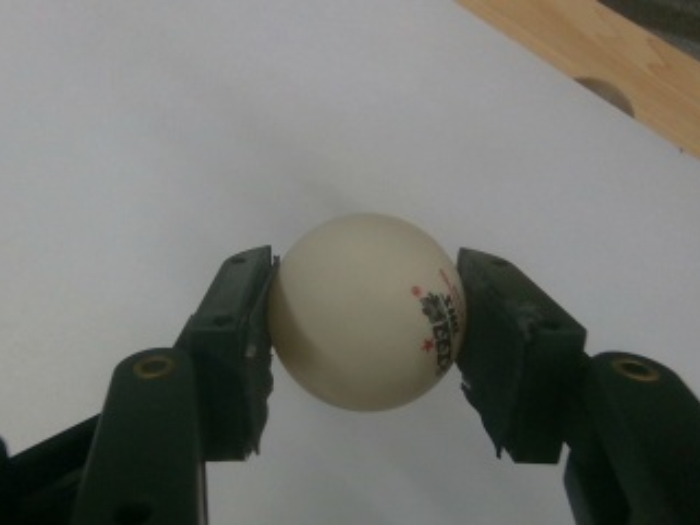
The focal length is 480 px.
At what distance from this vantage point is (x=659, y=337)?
0.238 meters

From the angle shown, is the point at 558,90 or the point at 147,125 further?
the point at 558,90

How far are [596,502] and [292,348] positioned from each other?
5.1 cm

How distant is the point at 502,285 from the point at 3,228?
0.226m

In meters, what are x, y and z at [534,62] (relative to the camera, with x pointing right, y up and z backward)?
(0.110, 0.120, -0.291)

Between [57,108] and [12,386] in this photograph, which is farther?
[57,108]

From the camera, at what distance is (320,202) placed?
0.238 metres

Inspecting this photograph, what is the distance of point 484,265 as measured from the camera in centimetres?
9.4

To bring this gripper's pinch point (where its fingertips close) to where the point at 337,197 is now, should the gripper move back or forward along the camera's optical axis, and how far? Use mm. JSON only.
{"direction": "forward", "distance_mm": 127}

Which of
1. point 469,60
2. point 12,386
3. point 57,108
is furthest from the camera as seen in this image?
point 469,60

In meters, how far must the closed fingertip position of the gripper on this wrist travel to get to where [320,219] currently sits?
0.126

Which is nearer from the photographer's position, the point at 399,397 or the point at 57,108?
the point at 399,397

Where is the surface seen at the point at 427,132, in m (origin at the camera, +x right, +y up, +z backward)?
(0.042, 0.071, -0.262)

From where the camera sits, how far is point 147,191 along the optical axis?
0.743ft

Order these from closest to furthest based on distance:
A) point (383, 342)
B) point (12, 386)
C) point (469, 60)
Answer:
point (383, 342) → point (12, 386) → point (469, 60)

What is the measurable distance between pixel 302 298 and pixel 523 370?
3.8cm

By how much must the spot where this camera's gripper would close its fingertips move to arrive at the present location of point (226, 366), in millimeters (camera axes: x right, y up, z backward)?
(-20, -10, 41)

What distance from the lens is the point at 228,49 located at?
263mm

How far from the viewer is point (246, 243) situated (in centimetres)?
22.4

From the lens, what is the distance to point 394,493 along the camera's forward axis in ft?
0.644

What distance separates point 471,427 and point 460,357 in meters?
0.129

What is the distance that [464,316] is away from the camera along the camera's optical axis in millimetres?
91

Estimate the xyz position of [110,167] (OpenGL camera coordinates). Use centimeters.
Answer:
(-11.9, 4.7, -22.8)

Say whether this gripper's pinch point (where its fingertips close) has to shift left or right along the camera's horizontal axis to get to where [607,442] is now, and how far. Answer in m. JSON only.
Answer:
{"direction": "right", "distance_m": 0.032}

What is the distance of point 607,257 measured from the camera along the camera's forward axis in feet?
0.820

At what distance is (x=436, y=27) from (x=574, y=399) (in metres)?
0.271
